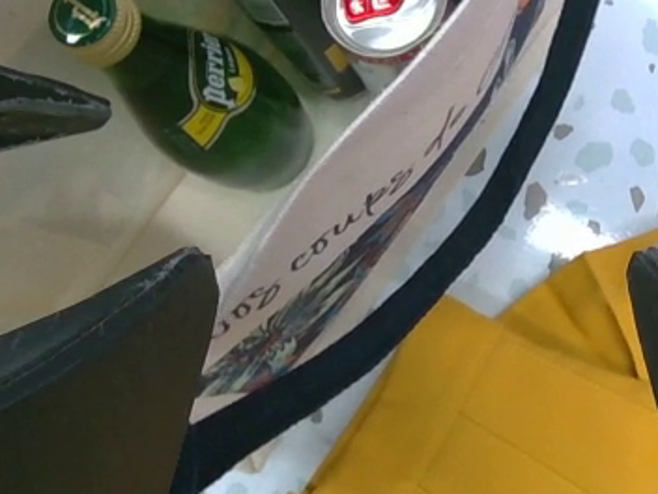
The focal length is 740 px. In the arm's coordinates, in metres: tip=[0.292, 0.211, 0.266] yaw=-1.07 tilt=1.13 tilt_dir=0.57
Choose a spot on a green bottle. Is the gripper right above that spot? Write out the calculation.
Green bottle: pixel (206, 98)
Spot straight below the gripper: (486, 322)
Gap right in the image ≈ -0.109 m
Gap up in the image ≈ 0.087 m
Image right, in the arm's axes = (cos(yaw), sin(yaw)) = (cos(-1.07), sin(-1.07)) = (0.480, -0.877)
Image up, in the arm's axes = (-sin(yaw), cos(yaw)) = (0.877, 0.480)
Move = gap right · image right + gap up · image up = -0.109 · (0.480, -0.877) + 0.087 · (0.877, 0.480) = (0.024, 0.137) m
New position = tip + move = (0.292, 0.211) + (0.024, 0.137) = (0.316, 0.348) m
Length of the move = √(0.024² + 0.137²) = 0.139 m
Lined up (within 0.02 m)? 0.139 ≥ 0.02, so no
